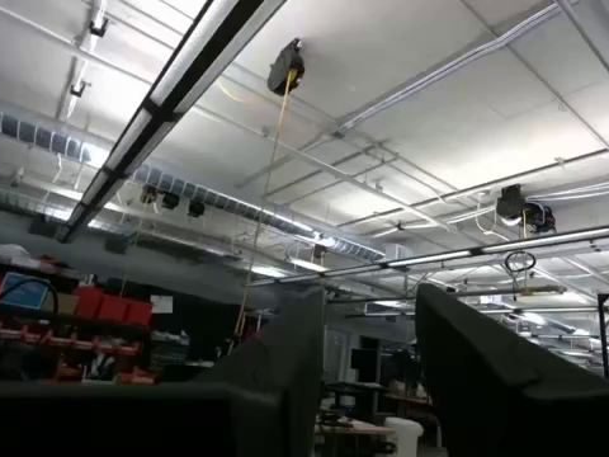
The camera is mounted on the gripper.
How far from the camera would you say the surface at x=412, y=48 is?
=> I'd say 7.6 ft.
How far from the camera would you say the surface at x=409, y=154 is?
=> I'd say 10.6 ft.
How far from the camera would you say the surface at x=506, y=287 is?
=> I'd say 16.4 ft.
